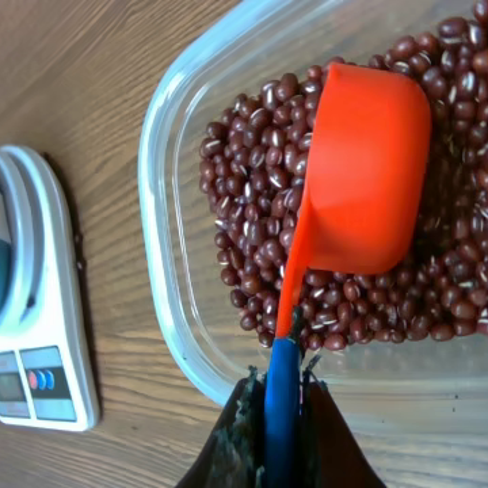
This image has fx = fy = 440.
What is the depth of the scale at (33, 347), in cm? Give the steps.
True size ≈ 21.2 cm
Edges: (4, 147), (46, 427)
Size in the image = √((46 - 4)² + (427 - 147)²) = 283 px
Distance = focal length · true size / size in the image = 440 · 21.2 / 283 = 33.0 cm
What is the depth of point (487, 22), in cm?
12.3
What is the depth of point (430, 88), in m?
0.131
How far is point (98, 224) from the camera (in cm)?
30.7
